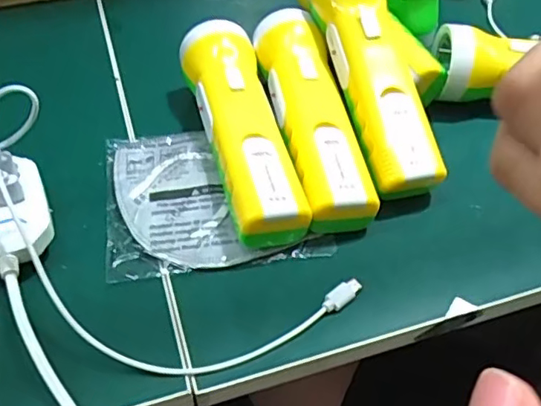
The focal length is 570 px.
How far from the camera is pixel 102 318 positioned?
11.87 inches

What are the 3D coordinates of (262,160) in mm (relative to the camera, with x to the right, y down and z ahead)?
(-5, -24, 331)

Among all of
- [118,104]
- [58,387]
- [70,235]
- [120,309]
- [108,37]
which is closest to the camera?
[58,387]

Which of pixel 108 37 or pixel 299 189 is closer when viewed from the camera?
pixel 299 189

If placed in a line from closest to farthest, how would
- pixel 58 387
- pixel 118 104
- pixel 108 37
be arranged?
pixel 58 387 → pixel 118 104 → pixel 108 37

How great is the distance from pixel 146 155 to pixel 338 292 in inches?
6.16

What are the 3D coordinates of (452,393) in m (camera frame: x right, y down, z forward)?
(0.141, 0.147, 0.442)

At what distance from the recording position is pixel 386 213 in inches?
13.97

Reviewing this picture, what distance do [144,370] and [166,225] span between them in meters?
0.09

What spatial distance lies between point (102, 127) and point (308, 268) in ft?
0.59

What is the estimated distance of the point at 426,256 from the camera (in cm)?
34.2

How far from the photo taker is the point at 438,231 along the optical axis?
35.1 centimetres

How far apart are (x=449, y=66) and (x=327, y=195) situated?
0.16m

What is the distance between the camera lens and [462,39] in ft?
1.30

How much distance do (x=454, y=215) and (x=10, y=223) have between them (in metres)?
0.26

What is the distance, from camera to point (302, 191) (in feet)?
1.07

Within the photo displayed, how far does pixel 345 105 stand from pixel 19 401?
252 millimetres

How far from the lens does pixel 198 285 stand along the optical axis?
32.1 cm

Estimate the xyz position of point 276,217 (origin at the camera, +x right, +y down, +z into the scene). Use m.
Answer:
(0.003, 0.008, 0.309)

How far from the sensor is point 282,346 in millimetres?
301

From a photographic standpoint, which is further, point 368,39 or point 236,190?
point 368,39

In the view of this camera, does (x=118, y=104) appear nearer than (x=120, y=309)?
No

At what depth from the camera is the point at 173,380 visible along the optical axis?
11.20 inches
